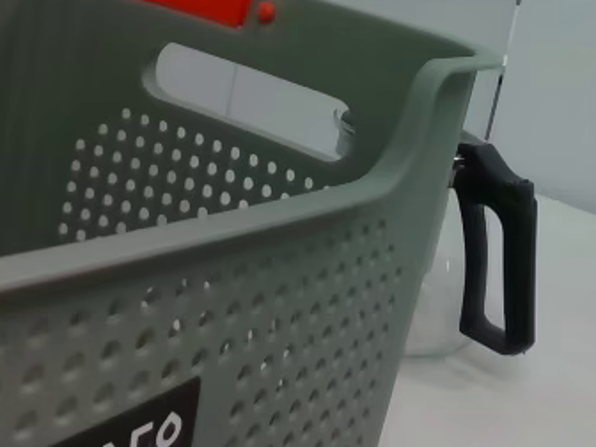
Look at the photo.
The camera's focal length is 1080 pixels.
what length is the black handle seen at (486, 181)
108mm

